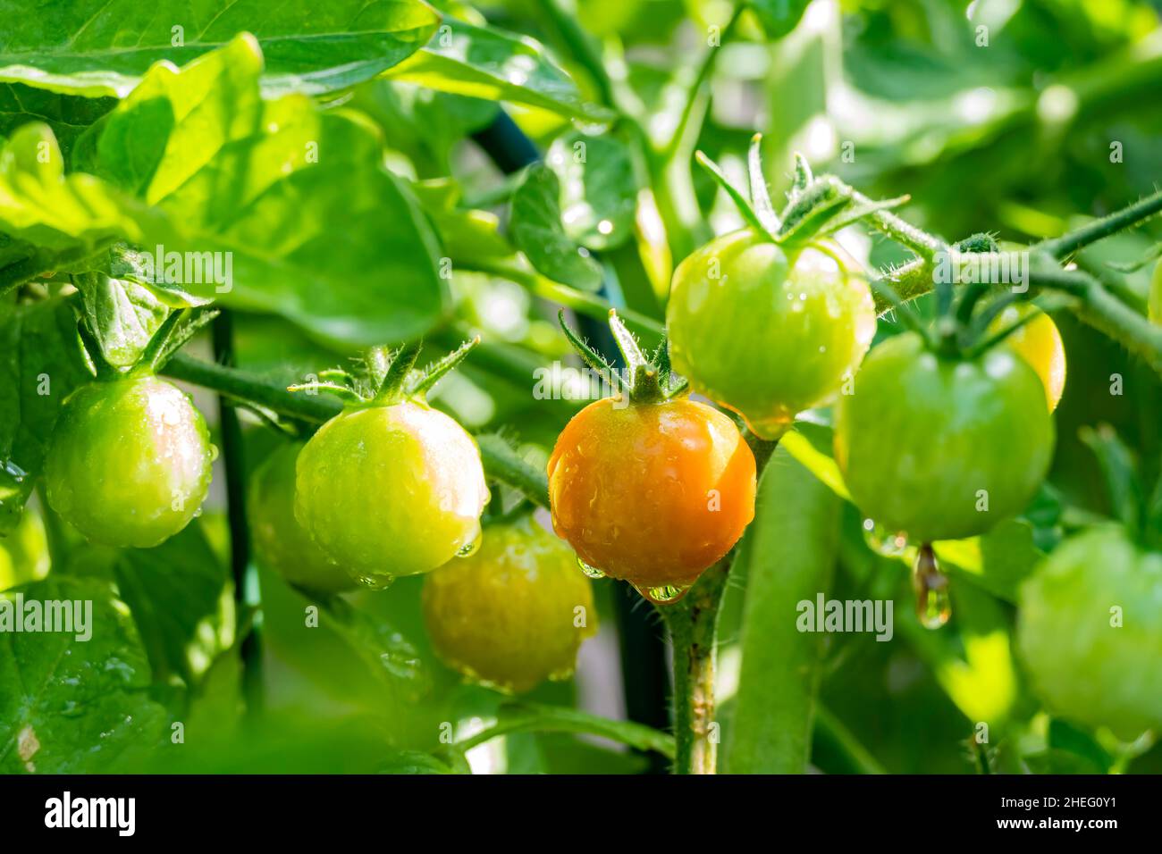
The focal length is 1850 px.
**Question:** How long is the tomato calyx at (803, 201), as best you can tell? Round it.
**Answer:** 3 centimeters

**Question:** How far is the tomato stem at (702, 653) to the green leaf at (266, 207)? Round it.
**Answer:** 11 centimeters

**Question:** To pick up the orange ripening tomato at (651, 488), how wide is it across? Round it.
**Answer:** 3 centimeters

**Question:** distance from the orange ripening tomato at (651, 488) to the cherry tomato at (942, 439)? Round it.
**Answer:** 5 centimeters

**Question:** Is the cherry tomato at (942, 439) more than 1 centimeter in width? (Y/N)
**Answer:** Y

